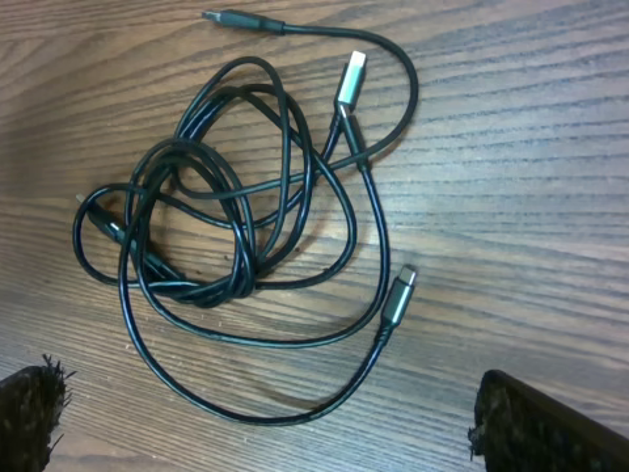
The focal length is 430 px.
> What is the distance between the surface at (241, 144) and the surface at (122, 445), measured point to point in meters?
0.215 m.
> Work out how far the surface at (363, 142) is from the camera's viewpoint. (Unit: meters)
0.234 m.
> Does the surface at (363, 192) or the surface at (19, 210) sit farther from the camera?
The surface at (19, 210).
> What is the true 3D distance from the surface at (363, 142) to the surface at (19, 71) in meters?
0.273 m.
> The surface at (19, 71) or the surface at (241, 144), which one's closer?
The surface at (241, 144).
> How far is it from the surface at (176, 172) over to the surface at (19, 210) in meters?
0.146 m.
